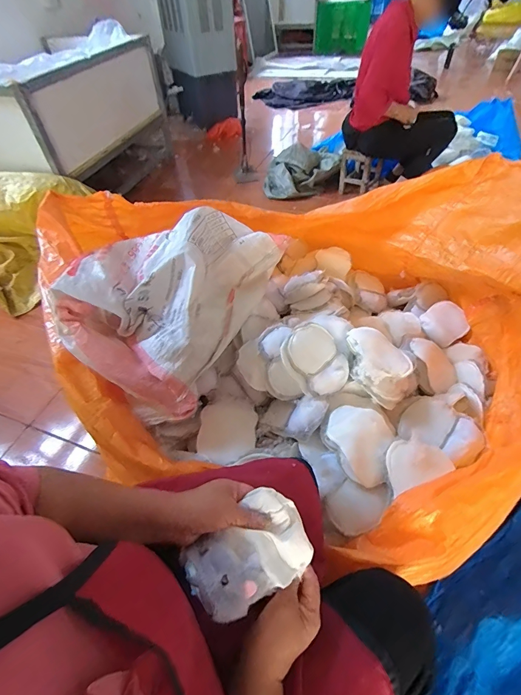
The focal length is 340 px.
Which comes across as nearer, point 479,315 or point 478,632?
point 478,632

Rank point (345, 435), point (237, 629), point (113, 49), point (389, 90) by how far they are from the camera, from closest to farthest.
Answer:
point (237, 629)
point (345, 435)
point (389, 90)
point (113, 49)

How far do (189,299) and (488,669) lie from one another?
3.131 feet

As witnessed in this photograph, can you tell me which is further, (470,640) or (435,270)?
(435,270)

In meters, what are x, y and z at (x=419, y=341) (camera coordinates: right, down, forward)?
(0.486, -0.020, 1.042)

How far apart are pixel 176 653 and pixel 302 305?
91.5cm

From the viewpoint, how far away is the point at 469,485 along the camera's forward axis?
0.57 meters

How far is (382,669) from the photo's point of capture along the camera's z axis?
38.9 cm

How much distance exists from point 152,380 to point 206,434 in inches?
8.20

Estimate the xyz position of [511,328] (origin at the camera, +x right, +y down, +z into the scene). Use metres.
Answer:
(0.651, -0.050, 0.883)

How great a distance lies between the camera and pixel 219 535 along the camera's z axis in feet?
1.40

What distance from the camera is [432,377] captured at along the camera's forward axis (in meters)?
0.95

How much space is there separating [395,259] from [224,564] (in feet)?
3.71

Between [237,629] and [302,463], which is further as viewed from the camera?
[302,463]

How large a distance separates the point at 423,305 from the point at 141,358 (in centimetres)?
102.8

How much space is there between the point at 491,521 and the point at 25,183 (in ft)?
6.24

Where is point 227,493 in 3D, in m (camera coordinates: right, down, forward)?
(-0.043, 0.189, 0.441)

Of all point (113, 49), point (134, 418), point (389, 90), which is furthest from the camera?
point (113, 49)

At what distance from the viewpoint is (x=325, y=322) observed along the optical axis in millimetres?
893

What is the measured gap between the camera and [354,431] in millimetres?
717

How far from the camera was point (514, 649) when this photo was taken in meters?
0.67

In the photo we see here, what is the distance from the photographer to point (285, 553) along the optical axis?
41.7cm

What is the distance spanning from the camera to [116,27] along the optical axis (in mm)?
1987
